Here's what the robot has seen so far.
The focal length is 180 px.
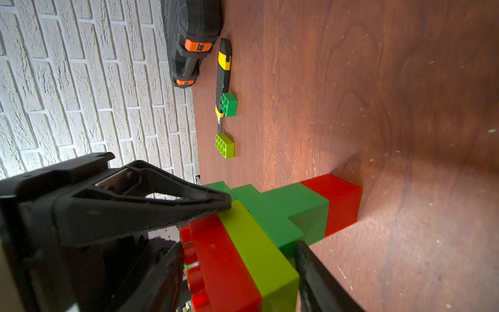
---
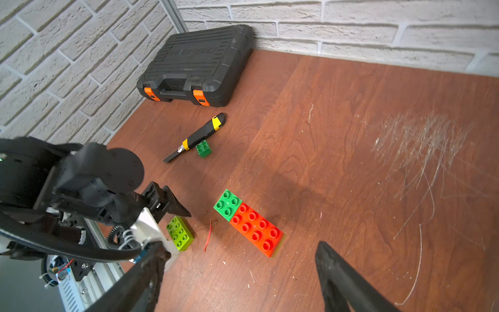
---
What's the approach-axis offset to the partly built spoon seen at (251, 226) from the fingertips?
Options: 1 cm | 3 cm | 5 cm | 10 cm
10 cm
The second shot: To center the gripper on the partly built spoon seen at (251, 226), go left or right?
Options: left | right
right
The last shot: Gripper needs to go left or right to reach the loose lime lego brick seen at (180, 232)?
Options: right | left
left
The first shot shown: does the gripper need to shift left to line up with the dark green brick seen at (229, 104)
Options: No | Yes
Yes
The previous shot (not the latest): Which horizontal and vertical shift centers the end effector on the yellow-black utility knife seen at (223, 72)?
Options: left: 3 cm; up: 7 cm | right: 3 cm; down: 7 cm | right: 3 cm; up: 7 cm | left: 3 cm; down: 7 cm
left: 3 cm; up: 7 cm
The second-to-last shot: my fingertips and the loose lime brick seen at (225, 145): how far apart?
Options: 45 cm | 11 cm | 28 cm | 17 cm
28 cm
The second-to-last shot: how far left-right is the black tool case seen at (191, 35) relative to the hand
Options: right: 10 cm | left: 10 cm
left: 10 cm
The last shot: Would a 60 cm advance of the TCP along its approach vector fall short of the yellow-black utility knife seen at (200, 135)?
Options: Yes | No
No
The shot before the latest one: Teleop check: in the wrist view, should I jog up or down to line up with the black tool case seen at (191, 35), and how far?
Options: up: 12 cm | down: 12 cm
up: 12 cm
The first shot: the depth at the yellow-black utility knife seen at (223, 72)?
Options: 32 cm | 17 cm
32 cm
